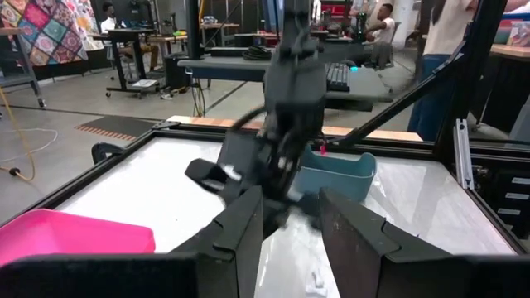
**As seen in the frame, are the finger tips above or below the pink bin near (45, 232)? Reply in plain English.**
The finger tips appear above the pink bin near (45, 232) in the frame.

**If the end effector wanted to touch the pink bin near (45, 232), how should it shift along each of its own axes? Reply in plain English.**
That's 30.3 cm to the left, 16.4 cm down and 19.4 cm forward.

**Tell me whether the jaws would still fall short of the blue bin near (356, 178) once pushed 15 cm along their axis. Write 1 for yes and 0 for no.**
1

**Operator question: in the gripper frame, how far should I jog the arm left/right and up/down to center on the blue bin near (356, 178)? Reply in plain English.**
The alignment correction needed for the blue bin near (356, 178) in the gripper's frame is 13.5 cm to the right and 13.6 cm down.

